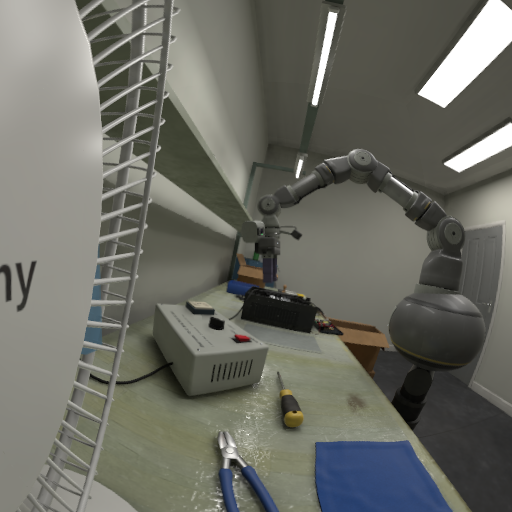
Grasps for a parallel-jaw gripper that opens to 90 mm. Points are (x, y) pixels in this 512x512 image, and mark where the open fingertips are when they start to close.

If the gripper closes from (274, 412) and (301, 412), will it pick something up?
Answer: Yes

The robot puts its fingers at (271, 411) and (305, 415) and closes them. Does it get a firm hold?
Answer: Yes

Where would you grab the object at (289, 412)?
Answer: [[269, 412], [305, 412]]

